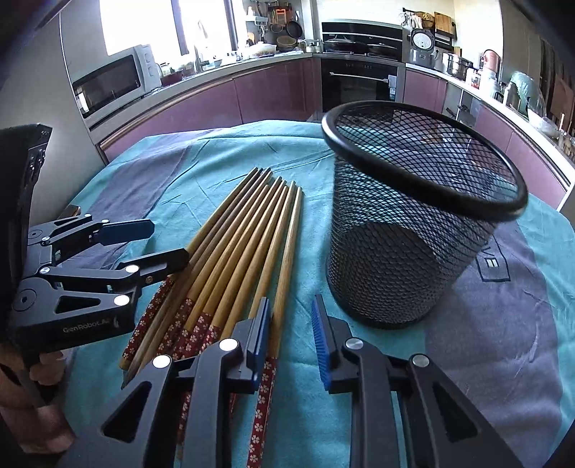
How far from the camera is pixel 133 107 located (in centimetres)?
43.7

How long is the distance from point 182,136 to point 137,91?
0.601 metres

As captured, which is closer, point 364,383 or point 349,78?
point 364,383

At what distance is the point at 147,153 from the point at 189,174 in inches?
7.32

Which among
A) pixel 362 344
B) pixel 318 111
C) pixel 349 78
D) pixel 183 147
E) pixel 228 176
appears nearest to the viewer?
pixel 362 344

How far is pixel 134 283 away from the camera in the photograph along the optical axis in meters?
0.099

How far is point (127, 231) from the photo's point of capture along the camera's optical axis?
0.500 feet

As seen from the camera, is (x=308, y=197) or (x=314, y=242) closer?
(x=314, y=242)

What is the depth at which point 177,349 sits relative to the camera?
0.358ft

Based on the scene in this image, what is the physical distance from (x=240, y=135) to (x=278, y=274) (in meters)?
0.217

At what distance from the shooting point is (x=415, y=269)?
0.241ft

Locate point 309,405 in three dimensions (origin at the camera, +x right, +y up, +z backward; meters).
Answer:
(0.011, -0.080, -0.093)

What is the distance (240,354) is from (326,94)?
2.480m

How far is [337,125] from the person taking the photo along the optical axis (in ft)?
0.259

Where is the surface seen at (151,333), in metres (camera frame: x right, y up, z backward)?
(-0.084, -0.052, -0.109)

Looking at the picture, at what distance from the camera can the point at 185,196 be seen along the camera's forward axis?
208mm

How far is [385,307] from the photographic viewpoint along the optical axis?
0.099 m

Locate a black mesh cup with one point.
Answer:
[395,252]
